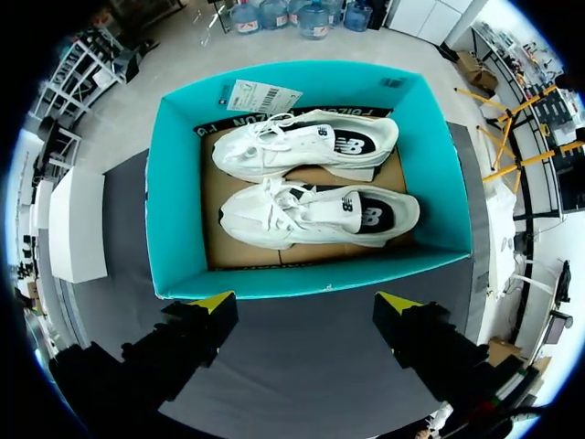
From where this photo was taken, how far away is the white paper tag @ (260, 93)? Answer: approx. 23.9 cm
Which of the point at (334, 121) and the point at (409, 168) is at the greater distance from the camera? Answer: the point at (409, 168)
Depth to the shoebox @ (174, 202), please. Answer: approx. 23.2 cm
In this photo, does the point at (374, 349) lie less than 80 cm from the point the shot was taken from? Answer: yes
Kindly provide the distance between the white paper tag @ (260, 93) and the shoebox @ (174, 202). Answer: approx. 20.8 cm
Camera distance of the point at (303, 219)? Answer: approx. 23.4 cm
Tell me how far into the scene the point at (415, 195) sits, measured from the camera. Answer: approx. 30.3 cm
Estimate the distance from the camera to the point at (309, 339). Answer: approx. 32.3 cm
